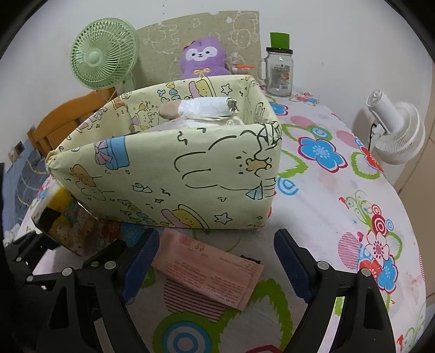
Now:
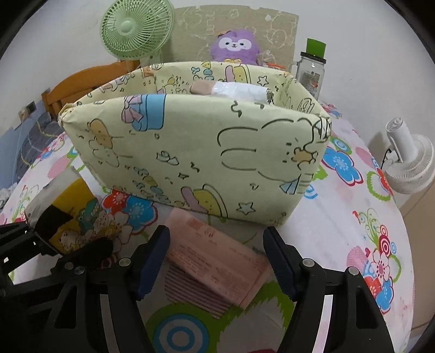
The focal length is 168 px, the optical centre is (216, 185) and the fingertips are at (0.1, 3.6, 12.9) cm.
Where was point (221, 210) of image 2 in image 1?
[202, 223]
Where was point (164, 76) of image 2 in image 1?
[135, 104]
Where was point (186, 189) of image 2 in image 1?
[166, 211]
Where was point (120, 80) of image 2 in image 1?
[94, 117]
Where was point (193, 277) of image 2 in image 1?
[189, 288]
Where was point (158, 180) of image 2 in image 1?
[140, 207]
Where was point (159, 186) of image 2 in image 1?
[143, 211]
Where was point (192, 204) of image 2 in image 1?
[175, 223]
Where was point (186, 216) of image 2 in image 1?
[175, 234]
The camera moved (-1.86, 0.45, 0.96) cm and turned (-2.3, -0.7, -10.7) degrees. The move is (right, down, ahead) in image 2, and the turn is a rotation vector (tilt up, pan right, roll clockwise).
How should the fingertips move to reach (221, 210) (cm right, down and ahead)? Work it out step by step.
Match in image 1: (202, 223)
Lens distortion: small
Corrected for the turn = (202, 223) rotated by (2.3, 0.7, 10.7) degrees = (198, 213)
Parallax in x = 198 - 221 = -23 px
Pixels from centre = 198 - 216 = -18 px
Depth = (focal length * move right - pixels from centre * move ahead) / parallax = (168 * (-1.86) - (-18) * 0.96) / (-23) = (-312.48 - (-17.28)) / (-23) = -295.2 / (-23) = 12.8 cm
Right of the camera = (x - centre x) * depth / focal length = (221 - 216) * 12.8 / 168 = 0.4 cm
Down from the camera = (y - centre y) * depth / focal length = (210 - 185) * 12.8 / 168 = 1.9 cm
From the fingertips = (right, down, depth) - fingertips = (0.4, 1.9, 12.8) - (0.1, 3.6, 12.9) = (0.3, -1.7, -0.1) cm
Is that point where the fingertips would close? maybe
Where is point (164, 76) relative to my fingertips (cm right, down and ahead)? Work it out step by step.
Match in image 1: (135, 104)
Lens distortion: too large to triangulate
Estimated depth: about 18.5 cm
Right of the camera: about -7.0 cm
Down from the camera: about -14.8 cm
From the fingertips = (right, down, depth) - fingertips = (-7.0, -14.8, 18.5) - (0.1, 3.6, 12.9) = (-7.1, -18.4, 5.6) cm
Is that point where the fingertips would close? no
